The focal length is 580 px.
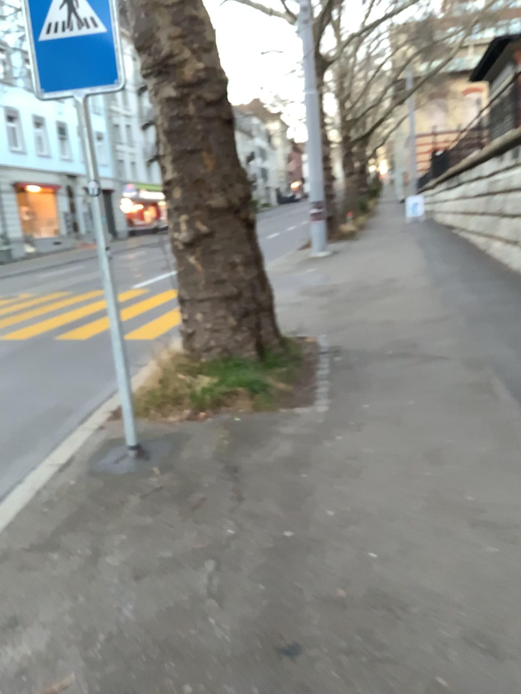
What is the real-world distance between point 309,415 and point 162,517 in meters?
1.52

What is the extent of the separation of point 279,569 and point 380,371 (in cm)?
265

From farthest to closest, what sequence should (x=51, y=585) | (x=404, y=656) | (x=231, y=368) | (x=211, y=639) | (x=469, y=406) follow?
(x=231, y=368) → (x=469, y=406) → (x=51, y=585) → (x=211, y=639) → (x=404, y=656)

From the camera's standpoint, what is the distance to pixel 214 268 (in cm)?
496

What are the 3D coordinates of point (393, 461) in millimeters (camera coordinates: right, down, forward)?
(759, 688, 3309)

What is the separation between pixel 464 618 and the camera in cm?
206

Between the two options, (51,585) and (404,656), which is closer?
(404,656)

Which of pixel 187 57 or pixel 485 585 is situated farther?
pixel 187 57

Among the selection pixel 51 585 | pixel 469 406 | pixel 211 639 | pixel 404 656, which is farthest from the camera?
pixel 469 406

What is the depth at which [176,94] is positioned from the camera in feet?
15.2

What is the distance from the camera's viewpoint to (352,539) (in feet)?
8.57

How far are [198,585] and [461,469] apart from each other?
152 cm

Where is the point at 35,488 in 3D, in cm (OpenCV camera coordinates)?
(-153, 101, 399)

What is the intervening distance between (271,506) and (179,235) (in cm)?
268

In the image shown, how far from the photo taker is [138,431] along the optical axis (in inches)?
167

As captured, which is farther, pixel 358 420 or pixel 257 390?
pixel 257 390

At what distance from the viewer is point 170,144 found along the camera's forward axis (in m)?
4.72

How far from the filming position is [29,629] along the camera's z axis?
2324 millimetres

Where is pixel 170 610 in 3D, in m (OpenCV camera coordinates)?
(-0.35, 1.07, 2.32)

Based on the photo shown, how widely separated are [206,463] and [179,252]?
204 cm

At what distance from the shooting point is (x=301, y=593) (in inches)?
90.7

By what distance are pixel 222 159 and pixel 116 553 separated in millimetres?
3275

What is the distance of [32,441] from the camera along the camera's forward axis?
4586mm
